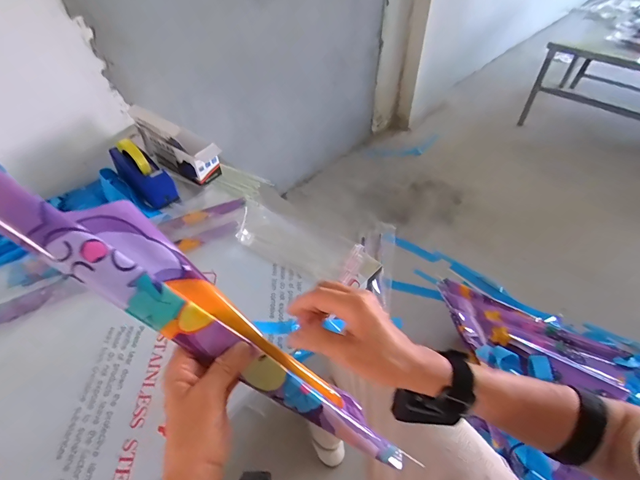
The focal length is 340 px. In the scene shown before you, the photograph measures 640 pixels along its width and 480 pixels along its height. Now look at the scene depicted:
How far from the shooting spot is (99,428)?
0.55 meters

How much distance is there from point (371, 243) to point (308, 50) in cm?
80.5

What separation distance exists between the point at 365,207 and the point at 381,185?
0.23 meters

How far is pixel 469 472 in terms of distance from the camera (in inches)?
17.19

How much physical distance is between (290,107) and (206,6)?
45.3 centimetres

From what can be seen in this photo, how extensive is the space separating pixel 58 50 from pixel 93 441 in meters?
0.85

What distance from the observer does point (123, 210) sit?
0.35 meters

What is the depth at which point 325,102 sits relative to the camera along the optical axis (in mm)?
1508

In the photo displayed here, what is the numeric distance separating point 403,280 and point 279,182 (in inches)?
30.03

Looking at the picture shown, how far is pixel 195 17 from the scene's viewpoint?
1224 millimetres

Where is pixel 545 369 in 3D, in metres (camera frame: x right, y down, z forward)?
(0.614, 0.354, 0.936)

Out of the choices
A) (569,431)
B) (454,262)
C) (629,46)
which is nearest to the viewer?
(569,431)

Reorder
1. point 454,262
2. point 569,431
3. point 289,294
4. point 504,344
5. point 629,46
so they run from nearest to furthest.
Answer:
point 569,431, point 289,294, point 504,344, point 454,262, point 629,46

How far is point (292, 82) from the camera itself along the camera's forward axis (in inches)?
55.34

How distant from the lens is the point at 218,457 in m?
0.31

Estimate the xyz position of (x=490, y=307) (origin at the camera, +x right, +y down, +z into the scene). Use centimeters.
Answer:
(52.4, 20.9, 105.7)

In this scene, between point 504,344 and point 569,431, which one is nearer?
point 569,431

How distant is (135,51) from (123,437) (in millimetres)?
1259

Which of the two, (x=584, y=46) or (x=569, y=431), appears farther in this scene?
(x=584, y=46)

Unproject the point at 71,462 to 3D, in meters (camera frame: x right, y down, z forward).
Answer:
(-0.376, 0.337, 0.521)

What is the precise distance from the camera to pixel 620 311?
45.04 inches

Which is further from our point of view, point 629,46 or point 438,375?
point 629,46

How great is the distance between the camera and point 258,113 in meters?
1.47
